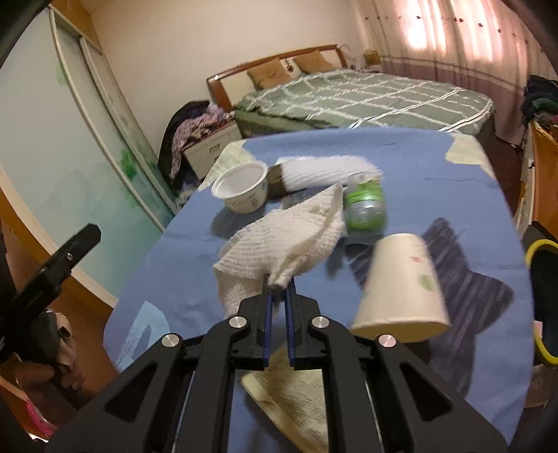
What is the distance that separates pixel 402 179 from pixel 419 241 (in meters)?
0.162

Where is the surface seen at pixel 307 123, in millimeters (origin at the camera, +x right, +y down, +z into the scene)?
(180, -608, 1132)

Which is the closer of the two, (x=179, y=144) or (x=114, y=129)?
(x=114, y=129)

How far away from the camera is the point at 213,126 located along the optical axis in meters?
1.862

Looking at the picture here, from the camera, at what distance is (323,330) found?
0.069m

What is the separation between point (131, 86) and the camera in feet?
4.929

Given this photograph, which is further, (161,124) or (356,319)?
(161,124)

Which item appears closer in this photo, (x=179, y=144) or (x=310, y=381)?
(x=310, y=381)

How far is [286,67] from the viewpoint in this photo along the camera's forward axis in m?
2.044

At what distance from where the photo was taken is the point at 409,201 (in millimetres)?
253

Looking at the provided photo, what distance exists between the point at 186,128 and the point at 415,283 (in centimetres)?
211.9

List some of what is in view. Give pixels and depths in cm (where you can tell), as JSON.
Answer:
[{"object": "yellow-rimmed black bin", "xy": [544, 299]}, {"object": "tipped paper cup", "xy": [398, 285], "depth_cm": 13.7}, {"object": "blue tablecloth", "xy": [418, 167], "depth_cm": 28.8}, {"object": "white rolled towel", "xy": [324, 171], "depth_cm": 29.4}, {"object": "green-labelled clear bottle", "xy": [364, 206]}, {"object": "crumpled white paper towel", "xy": [289, 237], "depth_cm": 12.7}]

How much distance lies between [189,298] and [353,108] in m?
1.297

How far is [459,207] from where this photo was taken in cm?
21.5

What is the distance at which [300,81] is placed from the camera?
188.2cm

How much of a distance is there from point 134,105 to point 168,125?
0.527m

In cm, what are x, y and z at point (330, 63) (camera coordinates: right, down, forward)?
(68.2, -206.9, 205.7)

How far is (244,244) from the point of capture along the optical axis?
5.19 inches
